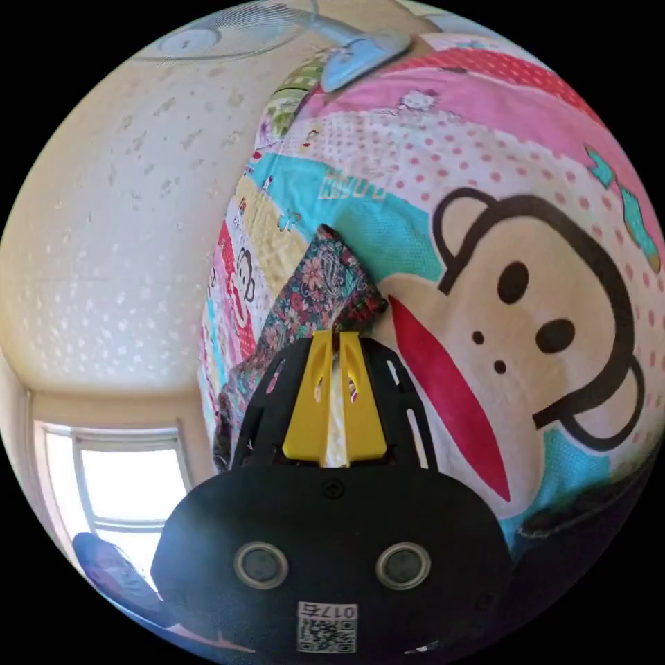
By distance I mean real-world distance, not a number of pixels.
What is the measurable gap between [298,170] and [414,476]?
1.434ft

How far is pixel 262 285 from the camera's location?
1.203 feet

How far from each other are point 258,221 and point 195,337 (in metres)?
1.080

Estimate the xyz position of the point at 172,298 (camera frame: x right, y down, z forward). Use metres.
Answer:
(-0.894, -0.226, 0.842)

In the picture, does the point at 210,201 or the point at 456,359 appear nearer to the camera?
the point at 456,359

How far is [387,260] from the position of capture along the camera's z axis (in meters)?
0.159

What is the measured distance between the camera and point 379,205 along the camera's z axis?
0.162 meters

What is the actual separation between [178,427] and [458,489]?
78.67 inches

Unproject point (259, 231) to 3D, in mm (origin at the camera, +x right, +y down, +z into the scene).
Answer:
(-174, -251, 395)

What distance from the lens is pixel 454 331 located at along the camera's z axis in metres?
0.118

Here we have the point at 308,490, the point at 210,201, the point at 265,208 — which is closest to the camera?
the point at 308,490

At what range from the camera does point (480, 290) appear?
0.104 m

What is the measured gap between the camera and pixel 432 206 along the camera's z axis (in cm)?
12.4

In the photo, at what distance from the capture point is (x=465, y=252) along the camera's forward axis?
109 mm

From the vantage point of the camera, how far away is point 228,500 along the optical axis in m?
0.038

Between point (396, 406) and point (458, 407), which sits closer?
point (396, 406)

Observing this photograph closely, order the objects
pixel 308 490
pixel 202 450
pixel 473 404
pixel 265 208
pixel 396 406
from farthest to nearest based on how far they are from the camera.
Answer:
pixel 202 450
pixel 265 208
pixel 473 404
pixel 396 406
pixel 308 490

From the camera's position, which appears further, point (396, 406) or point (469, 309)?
point (469, 309)

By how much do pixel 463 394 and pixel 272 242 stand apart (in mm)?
384

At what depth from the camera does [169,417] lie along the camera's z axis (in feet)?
4.145

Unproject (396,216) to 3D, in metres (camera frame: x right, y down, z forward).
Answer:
(0.058, -0.111, 0.150)

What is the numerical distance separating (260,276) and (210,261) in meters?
0.715

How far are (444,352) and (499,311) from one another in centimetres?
4.8
